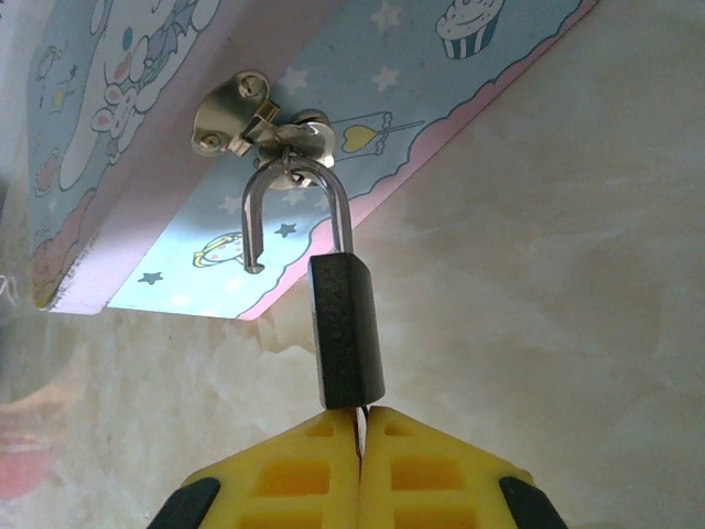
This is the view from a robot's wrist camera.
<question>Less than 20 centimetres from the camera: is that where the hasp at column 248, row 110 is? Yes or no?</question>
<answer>yes</answer>
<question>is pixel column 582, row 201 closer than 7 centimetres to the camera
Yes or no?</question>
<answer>no</answer>
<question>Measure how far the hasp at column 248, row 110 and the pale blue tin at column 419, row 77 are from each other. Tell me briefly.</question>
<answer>About 4.4 centimetres.</answer>
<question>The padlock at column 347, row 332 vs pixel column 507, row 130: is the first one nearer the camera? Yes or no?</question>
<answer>yes</answer>
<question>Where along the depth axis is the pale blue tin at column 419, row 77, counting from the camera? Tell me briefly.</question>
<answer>The pale blue tin at column 419, row 77 sits about 11.0 centimetres away.</answer>
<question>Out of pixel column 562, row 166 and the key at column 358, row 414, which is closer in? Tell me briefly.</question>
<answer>It looks like the key at column 358, row 414 is nearer.</answer>
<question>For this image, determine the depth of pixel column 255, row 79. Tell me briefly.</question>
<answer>That's 9.2 centimetres.</answer>
